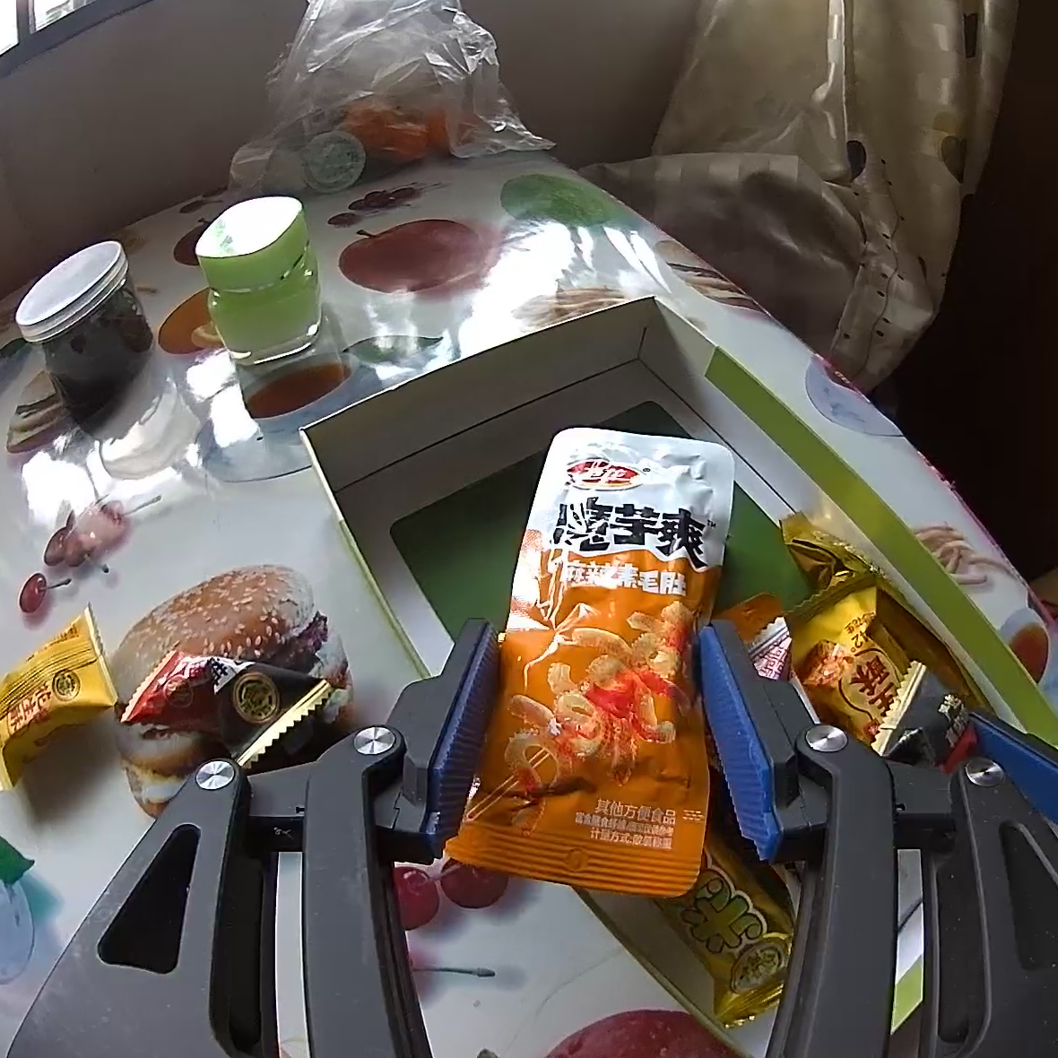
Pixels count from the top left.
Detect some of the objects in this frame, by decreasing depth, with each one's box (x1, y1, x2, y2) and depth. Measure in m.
- green glass jar: [195, 196, 321, 364]; 0.179 m
- yellow snack packet: [781, 512, 869, 591]; 0.169 m
- yellow snack packet: [788, 571, 987, 744]; 0.146 m
- yellow snack packet: [658, 828, 794, 1028]; 0.101 m

